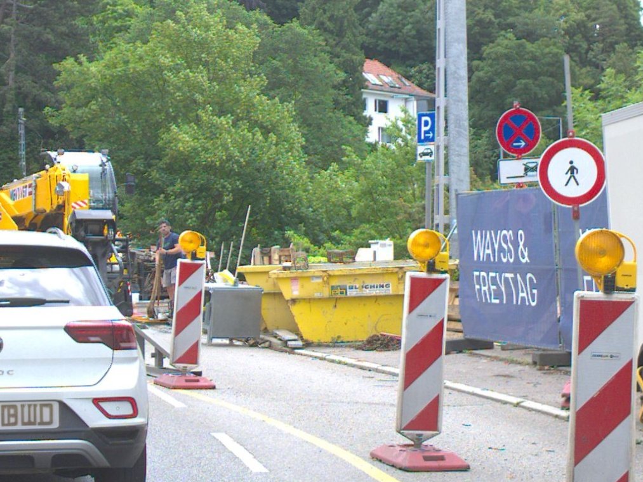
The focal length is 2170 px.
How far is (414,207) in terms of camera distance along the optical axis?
6224 cm

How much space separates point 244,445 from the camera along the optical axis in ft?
51.3

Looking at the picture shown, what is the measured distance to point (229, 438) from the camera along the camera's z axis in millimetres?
16134

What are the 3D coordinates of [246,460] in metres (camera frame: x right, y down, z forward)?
(-0.51, 1.47, 14.69)

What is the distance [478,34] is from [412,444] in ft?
60.4

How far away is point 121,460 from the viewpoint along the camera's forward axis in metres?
10.9

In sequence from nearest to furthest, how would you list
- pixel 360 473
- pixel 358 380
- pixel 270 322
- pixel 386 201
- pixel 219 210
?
pixel 360 473 < pixel 358 380 < pixel 270 322 < pixel 386 201 < pixel 219 210

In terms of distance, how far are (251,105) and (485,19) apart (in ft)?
137

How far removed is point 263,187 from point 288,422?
54332mm

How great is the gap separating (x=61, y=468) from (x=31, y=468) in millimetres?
154

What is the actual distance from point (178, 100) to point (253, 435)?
189 ft

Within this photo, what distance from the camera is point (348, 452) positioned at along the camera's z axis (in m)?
15.2

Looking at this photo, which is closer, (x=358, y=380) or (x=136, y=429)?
(x=136, y=429)

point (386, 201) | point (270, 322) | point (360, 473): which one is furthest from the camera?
point (386, 201)

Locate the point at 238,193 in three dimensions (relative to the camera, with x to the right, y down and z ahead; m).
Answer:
(-2.91, -1.64, 75.89)

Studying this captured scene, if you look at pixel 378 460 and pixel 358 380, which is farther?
pixel 358 380

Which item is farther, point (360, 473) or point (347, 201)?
point (347, 201)

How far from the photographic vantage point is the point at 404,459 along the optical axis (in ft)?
46.7

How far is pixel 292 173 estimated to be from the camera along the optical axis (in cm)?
7098

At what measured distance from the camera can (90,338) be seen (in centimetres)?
1088

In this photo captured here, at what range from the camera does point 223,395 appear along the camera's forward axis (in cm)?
2029

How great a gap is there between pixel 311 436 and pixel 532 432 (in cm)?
184

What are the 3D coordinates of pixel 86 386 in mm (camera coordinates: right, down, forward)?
(-1183, 726, 10891)
